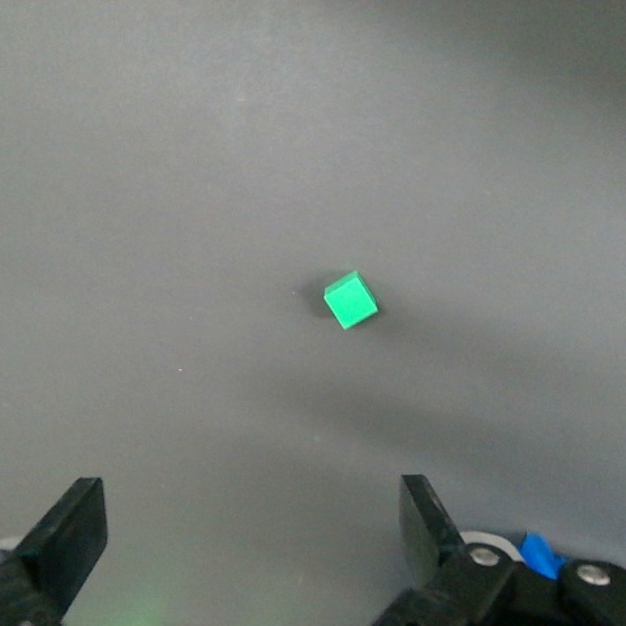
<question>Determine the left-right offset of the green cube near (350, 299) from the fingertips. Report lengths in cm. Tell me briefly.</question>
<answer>About 6.8 cm to the right, I think.</answer>
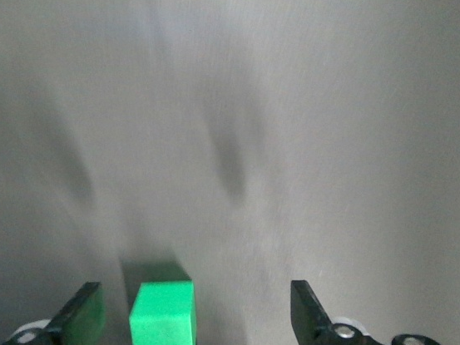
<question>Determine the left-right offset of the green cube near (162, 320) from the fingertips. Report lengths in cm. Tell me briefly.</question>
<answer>About 2.0 cm to the left, I think.</answer>
